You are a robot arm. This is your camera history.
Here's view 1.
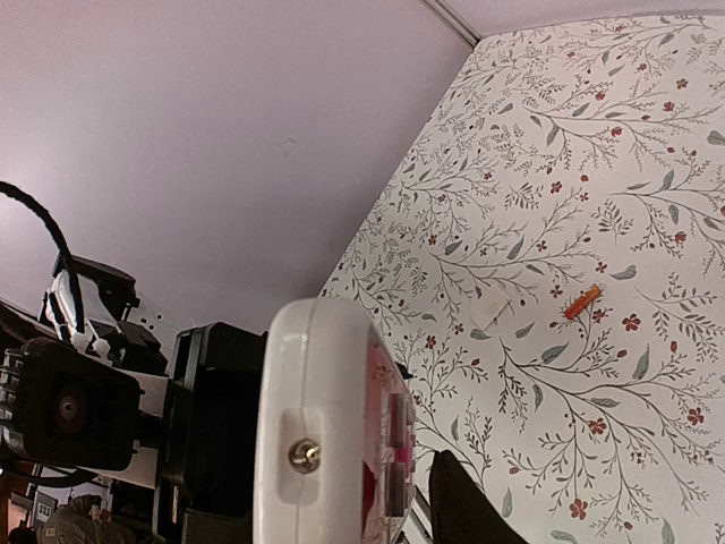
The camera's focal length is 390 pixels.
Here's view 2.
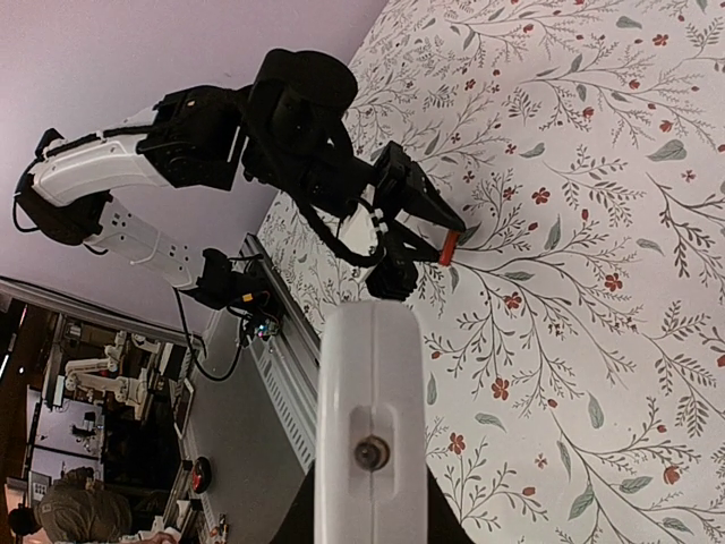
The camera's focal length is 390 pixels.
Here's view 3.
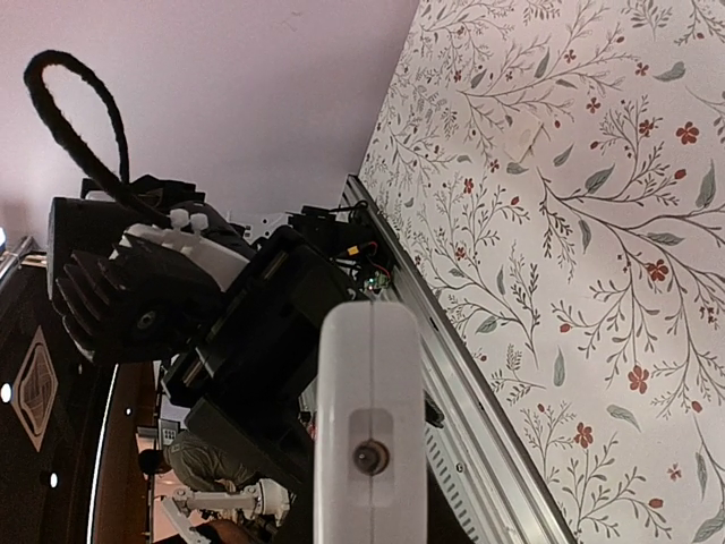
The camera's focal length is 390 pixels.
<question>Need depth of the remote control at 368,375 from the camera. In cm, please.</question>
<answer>I'd estimate 5.6 centimeters.</answer>
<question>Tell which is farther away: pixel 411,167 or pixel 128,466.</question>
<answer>Pixel 128,466, I'd say.</answer>
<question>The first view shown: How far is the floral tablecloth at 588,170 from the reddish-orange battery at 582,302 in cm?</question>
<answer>My estimate is 16.5 centimeters.</answer>
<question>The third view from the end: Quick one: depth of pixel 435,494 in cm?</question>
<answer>The camera is 8.3 centimeters from pixel 435,494.</answer>
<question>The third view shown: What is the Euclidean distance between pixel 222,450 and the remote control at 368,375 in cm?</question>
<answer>I get 12.3 centimeters.</answer>
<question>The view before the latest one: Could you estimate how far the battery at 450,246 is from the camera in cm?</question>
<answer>About 37.2 centimeters.</answer>
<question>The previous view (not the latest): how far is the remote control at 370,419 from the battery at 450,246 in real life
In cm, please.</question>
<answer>About 32.7 centimeters, straight-line.</answer>
